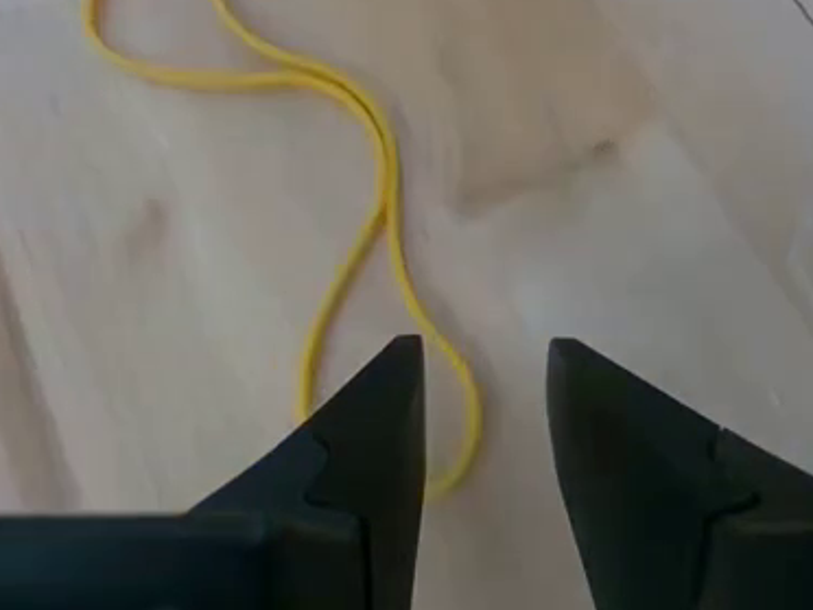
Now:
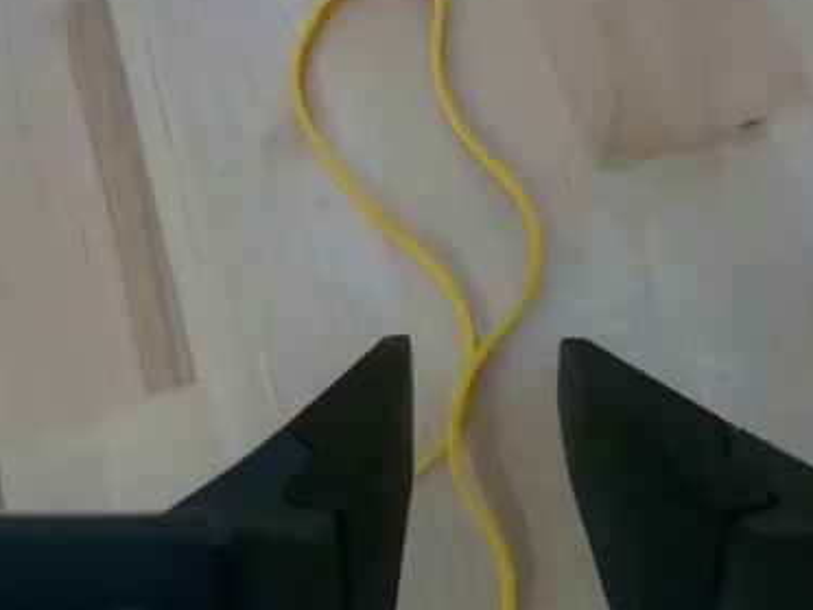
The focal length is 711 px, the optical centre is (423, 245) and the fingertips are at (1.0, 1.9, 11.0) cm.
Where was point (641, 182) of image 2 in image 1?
[501, 223]
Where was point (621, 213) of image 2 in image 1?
[484, 258]
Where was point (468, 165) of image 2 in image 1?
[332, 229]
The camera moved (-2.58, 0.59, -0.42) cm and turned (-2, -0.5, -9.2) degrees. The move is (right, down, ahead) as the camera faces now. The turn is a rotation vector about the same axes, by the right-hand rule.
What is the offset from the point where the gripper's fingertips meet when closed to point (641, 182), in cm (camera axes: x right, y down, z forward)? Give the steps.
Same point in image 1: (501, 223)
Lens distortion: small
Without the rotation = (501, 223) rotated by (2, 0.5, 9.2) degrees = (512, 211)
Shift in x = 512 - 641 = -129 px
Pixels from centre = 512 - 423 = 89 px
Depth = (focal length * move right - pixels from centre * move ahead) / shift = (711 * (-2.58) - 89 * (-0.42)) / (-129) = (-1834.38 - (-37.38)) / (-129) = -1797 / (-129) = 13.9 cm
Right of the camera = (x - centre x) * depth / focal length = (641 - 423) * 13.9 / 711 = 4.3 cm
Down from the camera = (y - centre y) * depth / focal length = (182 - 245) * 13.9 / 711 = -1.2 cm
From the fingertips = (right, down, depth) - fingertips = (4.3, -1.2, 13.9) - (1.0, 1.9, 11.0) = (3.3, -3.1, 2.9) cm
Would the fingertips close on that exact spot? no
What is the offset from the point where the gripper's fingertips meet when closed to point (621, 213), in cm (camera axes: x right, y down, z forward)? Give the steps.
Same point in image 1: (484, 258)
Lens distortion: small
Without the rotation = (484, 258) rotated by (2, 0.5, 9.2) degrees = (489, 243)
Shift in x = 489 - 621 = -132 px
Pixels from centre = 489 - 423 = 66 px
Depth = (focal length * move right - pixels from centre * move ahead) / shift = (711 * (-2.58) - 66 * (-0.42)) / (-132) = (-1834.38 - (-27.72)) / (-132) = -1806.66 / (-132) = 13.7 cm
Right of the camera = (x - centre x) * depth / focal length = (621 - 423) * 13.7 / 711 = 3.8 cm
Down from the camera = (y - centre y) * depth / focal length = (213 - 245) * 13.7 / 711 = -0.6 cm
From the fingertips = (right, down, depth) - fingertips = (3.8, -0.6, 13.7) - (1.0, 1.9, 11.0) = (2.8, -2.5, 2.7) cm
Would the fingertips close on that exact spot? no
